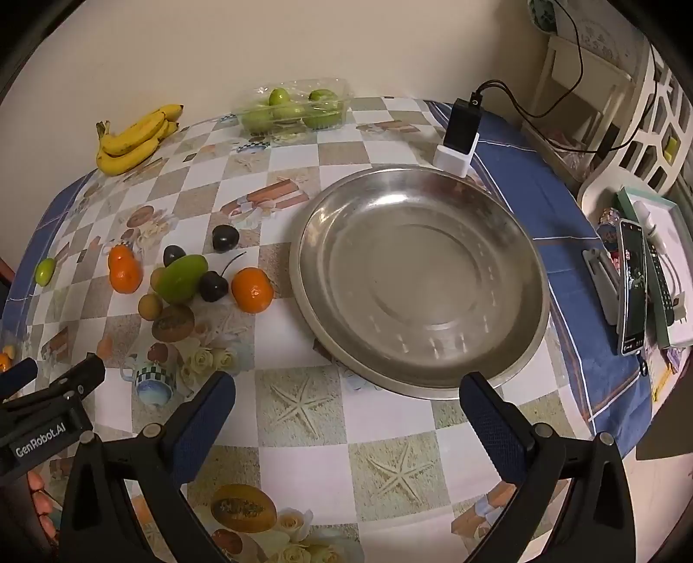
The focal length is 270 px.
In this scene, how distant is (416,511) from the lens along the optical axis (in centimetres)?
14.1

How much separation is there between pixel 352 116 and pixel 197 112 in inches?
13.18

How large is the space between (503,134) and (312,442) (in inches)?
23.30

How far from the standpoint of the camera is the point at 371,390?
19.1 centimetres

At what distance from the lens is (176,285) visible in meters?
0.204

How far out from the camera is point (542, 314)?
0.183 metres

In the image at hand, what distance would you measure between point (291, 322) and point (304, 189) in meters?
0.165

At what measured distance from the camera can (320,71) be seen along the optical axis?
0.376 m

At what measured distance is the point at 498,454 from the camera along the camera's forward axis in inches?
2.61

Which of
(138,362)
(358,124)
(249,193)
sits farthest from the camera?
(358,124)

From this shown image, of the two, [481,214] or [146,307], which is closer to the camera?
[146,307]

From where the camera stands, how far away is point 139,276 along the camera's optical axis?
0.227 metres

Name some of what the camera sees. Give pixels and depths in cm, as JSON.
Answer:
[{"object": "steel plate", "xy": [419, 277], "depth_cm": 23.6}, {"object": "checkered tabletop", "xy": [303, 451], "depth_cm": 16.9}]

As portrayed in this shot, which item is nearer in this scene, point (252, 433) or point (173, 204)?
point (252, 433)

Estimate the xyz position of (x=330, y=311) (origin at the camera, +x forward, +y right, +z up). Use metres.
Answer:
(0.212, -0.012, -0.011)

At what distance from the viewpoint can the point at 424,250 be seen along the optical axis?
0.820 ft

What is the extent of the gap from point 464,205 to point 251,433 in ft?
0.991

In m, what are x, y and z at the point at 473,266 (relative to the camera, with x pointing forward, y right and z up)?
(0.242, 0.128, 0.032)
